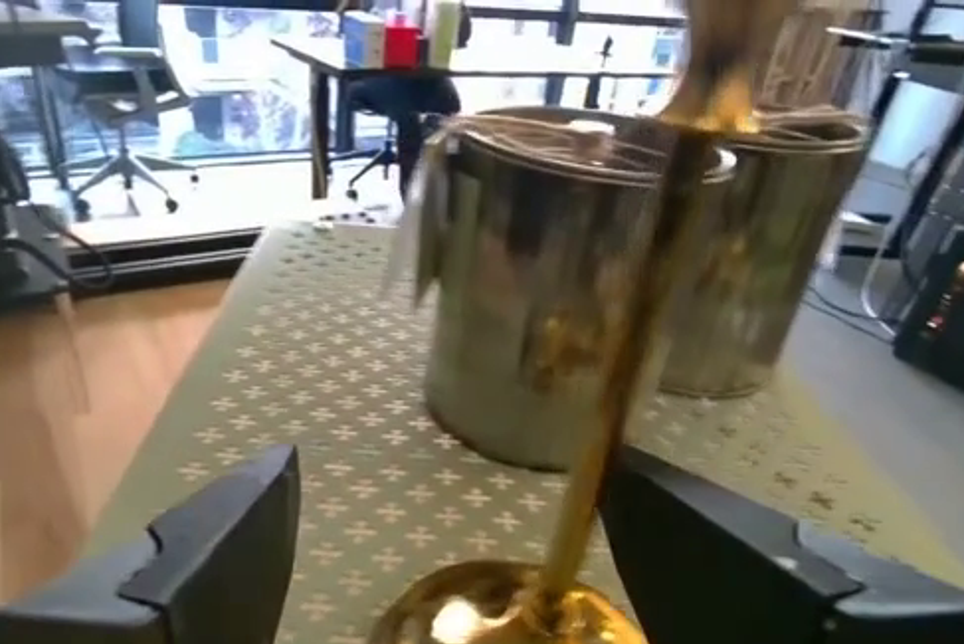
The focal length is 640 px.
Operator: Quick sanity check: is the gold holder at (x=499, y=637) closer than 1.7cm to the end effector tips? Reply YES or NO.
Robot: NO
